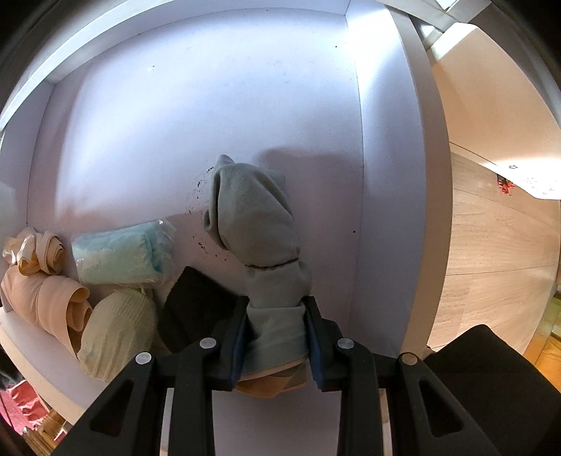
Prompt: camera to pixel <222, 337> longer than camera to pixel <219, 108>?
Response: No.

Prompt: Are the camera and pixel <319, 375> separated by more than 0.05 m?
Response: Yes.

Prompt: Pixel <112, 179> — depth, in m? Number only.
Response: 0.150

